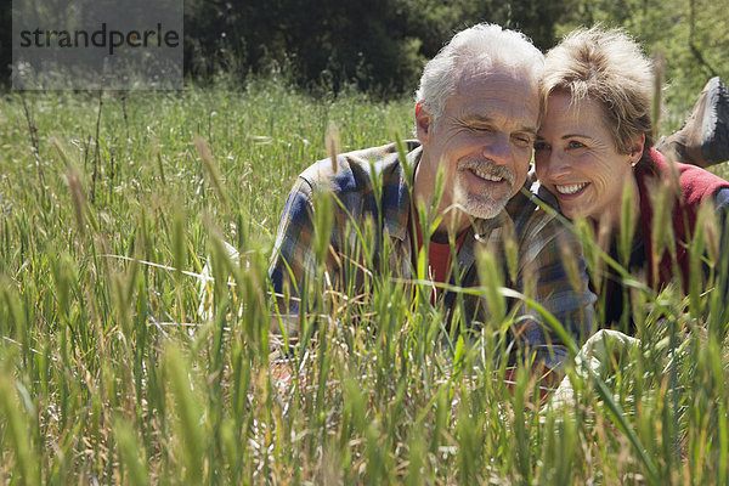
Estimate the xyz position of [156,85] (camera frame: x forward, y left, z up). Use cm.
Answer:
(942, 274, 207)

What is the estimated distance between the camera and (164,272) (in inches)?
79.3

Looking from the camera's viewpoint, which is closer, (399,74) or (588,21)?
(399,74)

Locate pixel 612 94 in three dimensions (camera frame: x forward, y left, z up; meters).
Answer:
(2.57, -0.89, 0.53)

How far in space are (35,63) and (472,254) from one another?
16.7 m

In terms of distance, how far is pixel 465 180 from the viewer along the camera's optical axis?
249 cm

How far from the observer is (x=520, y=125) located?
98.0 inches

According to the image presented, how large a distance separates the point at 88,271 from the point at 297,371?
103 cm

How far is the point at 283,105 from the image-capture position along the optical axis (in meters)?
7.13

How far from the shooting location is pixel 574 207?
249 cm

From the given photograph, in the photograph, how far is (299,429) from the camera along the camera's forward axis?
1256mm

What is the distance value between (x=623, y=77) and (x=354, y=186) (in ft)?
3.51

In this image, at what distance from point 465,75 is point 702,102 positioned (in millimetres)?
1529

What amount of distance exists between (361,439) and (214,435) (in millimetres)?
294

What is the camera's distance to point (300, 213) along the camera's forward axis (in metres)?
2.48

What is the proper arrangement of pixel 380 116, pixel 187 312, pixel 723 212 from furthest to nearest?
pixel 380 116
pixel 723 212
pixel 187 312

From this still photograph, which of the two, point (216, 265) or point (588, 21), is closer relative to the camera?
point (216, 265)

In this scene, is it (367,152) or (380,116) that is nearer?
(367,152)

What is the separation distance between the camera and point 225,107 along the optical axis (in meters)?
6.48

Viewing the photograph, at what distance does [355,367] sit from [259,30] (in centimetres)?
1974

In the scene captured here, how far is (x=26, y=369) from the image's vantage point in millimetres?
1465

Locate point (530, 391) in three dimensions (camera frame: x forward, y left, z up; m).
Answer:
(1.63, -0.38, -0.34)

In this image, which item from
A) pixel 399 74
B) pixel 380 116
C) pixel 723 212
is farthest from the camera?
pixel 399 74
